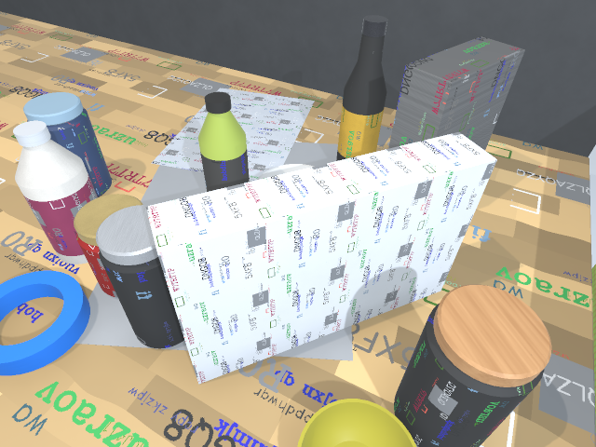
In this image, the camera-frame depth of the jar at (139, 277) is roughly 33.6 centimeters.
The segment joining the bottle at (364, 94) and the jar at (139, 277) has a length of 37.3 centimeters.
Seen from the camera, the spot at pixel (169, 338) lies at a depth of 40.5 centimeters.
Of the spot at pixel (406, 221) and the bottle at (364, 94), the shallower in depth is the spot at pixel (406, 221).
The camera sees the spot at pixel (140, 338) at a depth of 41.0 centimeters.
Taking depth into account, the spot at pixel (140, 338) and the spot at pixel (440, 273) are 33.0 centimeters apart.
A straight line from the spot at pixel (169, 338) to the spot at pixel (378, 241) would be 22.9 centimeters long.
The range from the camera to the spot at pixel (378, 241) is 36.1 centimeters.
